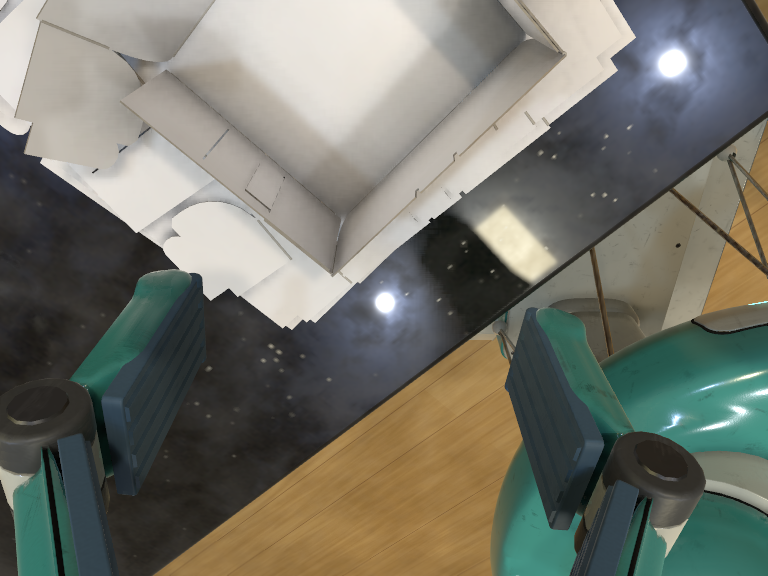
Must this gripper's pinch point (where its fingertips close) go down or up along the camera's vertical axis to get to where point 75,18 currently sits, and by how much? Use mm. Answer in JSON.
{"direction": "up", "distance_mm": 132}

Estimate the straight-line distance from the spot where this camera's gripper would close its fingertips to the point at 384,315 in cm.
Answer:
24.9

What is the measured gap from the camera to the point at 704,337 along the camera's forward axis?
1.418 ft

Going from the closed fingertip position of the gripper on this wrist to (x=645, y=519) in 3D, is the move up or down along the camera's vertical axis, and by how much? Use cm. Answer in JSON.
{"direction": "down", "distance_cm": 2.1}

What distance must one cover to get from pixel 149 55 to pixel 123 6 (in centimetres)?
3.1

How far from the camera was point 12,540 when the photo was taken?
1.657 ft

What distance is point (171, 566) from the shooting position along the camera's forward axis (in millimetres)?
1826

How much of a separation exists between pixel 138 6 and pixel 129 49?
0.02 metres

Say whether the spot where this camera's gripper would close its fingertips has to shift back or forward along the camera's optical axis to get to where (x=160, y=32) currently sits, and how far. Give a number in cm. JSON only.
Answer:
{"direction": "forward", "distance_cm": 14.6}

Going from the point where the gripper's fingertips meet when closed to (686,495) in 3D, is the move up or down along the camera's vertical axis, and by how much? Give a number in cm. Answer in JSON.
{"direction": "down", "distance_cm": 1.8}

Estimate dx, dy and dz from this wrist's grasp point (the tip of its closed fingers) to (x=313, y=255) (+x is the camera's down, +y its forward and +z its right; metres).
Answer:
(-0.030, 0.149, -0.029)

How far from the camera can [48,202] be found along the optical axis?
344mm

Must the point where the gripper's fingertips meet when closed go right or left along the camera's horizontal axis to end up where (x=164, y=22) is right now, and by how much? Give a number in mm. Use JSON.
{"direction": "left", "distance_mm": 100}

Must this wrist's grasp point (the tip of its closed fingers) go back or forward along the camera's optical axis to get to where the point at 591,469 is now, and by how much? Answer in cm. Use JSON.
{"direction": "back", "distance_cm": 3.2}

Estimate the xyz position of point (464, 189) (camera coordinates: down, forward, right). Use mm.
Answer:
(-57, 337, 47)

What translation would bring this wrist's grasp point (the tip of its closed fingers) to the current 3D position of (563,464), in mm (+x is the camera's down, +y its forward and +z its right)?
(18, -28, 39)

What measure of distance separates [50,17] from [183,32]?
0.202 feet

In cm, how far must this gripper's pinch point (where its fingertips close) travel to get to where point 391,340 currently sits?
26.0

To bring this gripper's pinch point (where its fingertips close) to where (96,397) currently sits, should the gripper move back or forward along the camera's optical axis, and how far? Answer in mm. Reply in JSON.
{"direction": "back", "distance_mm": 34}

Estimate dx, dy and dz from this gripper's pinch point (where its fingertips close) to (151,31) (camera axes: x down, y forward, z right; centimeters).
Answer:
(-13.8, 14.3, -10.6)
